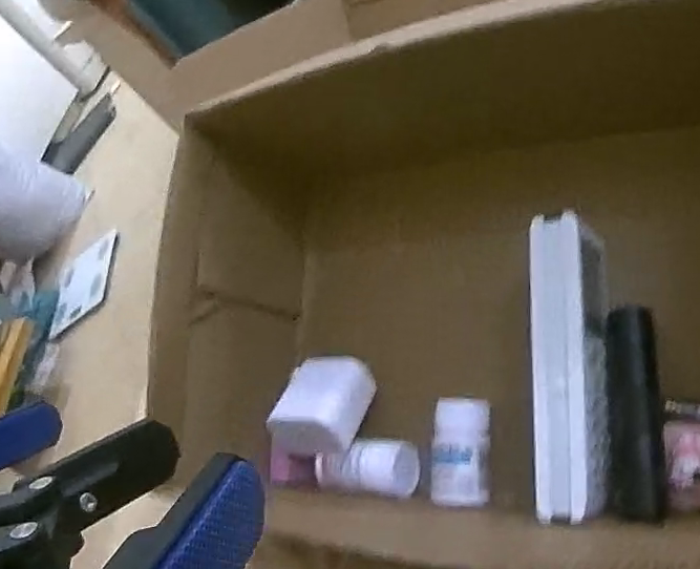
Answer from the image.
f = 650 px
Operator: For this image, determine the depth of point (332, 503). Tell me briefly.
Robot: Maybe 28.6 centimeters.
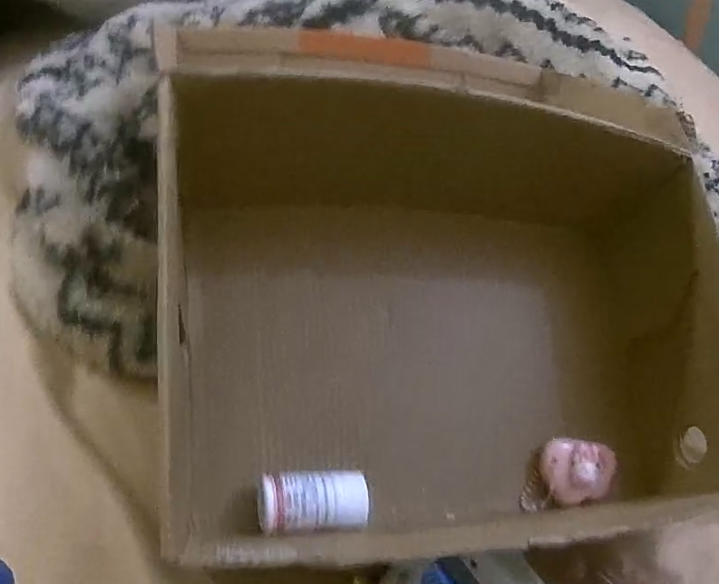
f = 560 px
Operator: For this image, determine the depth of point (359, 575). Tell me briefly.
Robot: Maybe 23.2 centimeters.
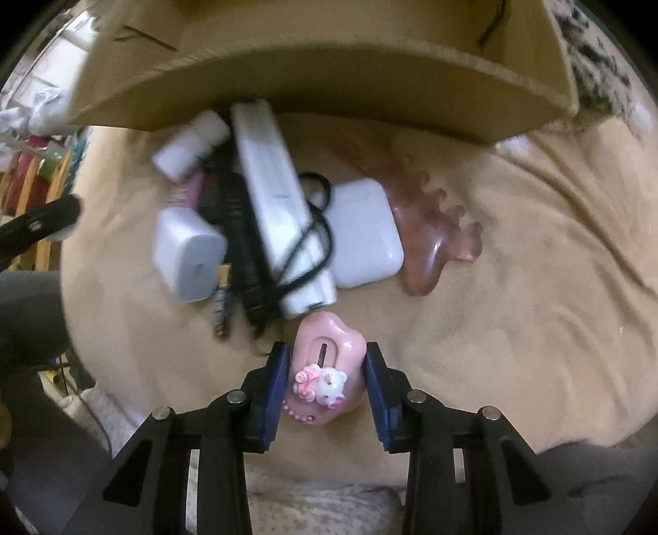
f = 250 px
Operator: For this image, determine the depth of point (410, 230). Tell me briefly.
Robot: Maybe 13.7 centimeters.
